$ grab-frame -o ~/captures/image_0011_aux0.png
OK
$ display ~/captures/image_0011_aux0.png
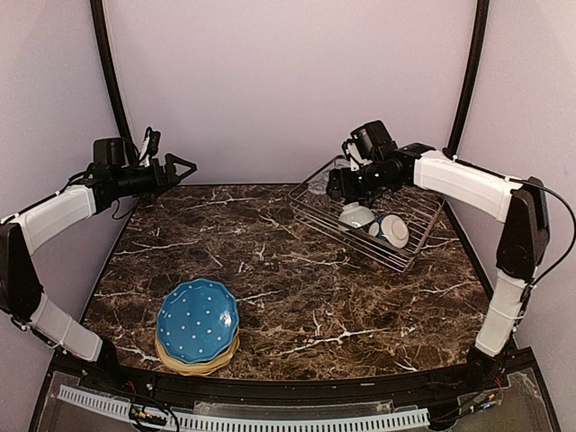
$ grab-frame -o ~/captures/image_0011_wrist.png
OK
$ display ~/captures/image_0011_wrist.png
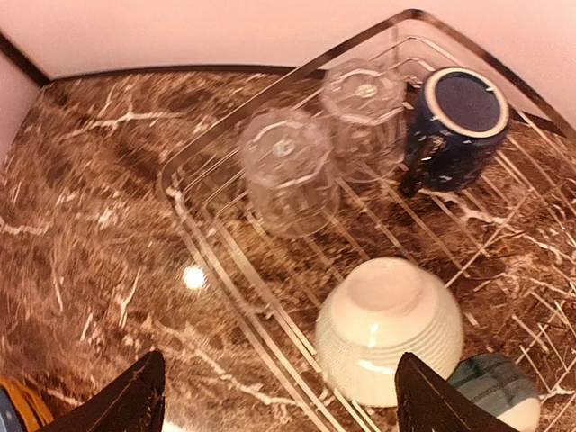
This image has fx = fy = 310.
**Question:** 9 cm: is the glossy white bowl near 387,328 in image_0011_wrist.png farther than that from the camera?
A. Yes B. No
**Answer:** A

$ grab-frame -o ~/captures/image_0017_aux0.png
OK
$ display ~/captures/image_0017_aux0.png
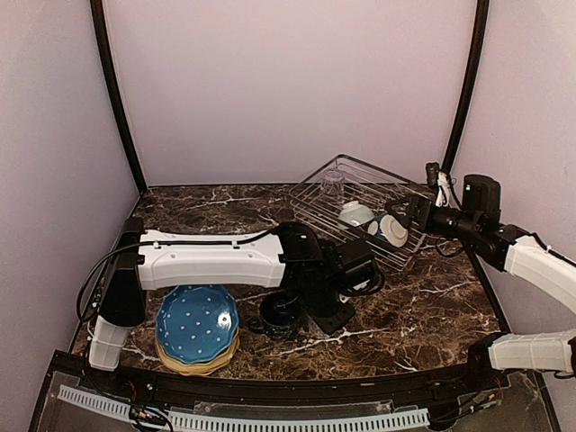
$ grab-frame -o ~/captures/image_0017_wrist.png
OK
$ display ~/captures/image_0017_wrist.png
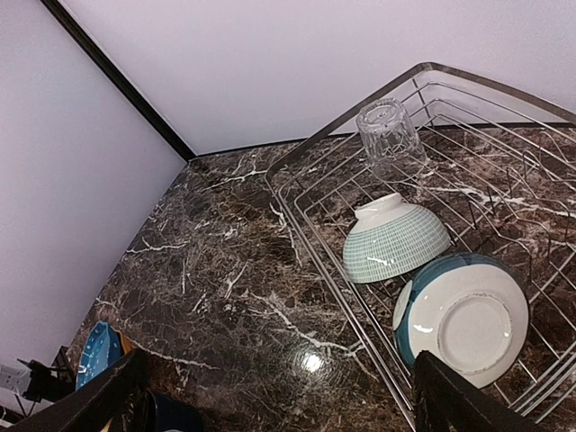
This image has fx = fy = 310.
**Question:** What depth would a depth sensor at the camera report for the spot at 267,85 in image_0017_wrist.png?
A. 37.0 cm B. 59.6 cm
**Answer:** B

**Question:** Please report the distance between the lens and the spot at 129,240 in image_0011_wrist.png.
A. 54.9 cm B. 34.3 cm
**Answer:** B

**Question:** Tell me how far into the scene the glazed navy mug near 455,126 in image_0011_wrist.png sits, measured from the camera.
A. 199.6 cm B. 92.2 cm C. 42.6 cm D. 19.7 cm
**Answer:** D

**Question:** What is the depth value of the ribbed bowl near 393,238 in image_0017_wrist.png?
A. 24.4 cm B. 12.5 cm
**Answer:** A

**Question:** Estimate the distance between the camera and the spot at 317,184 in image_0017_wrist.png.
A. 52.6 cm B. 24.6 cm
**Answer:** A

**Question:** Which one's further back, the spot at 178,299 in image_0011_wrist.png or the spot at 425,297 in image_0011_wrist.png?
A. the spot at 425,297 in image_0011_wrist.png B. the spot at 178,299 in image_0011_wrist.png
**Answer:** B

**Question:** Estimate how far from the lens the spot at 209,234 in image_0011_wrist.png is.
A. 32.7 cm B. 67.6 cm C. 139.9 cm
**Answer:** A

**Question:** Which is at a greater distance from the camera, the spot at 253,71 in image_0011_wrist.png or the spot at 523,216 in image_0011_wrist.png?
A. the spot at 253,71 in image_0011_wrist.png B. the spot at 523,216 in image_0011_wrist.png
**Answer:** A

